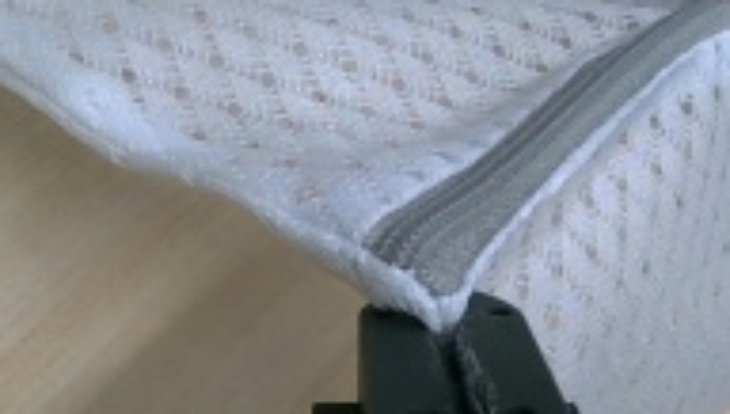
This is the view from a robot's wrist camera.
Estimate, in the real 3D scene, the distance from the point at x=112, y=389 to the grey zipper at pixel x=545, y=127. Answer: 8.1 cm.
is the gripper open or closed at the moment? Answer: closed on the fabric
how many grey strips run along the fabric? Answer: just one
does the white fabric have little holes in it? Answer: yes, it has a pattern of little holes all over.
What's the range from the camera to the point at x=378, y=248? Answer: 10.0 cm.
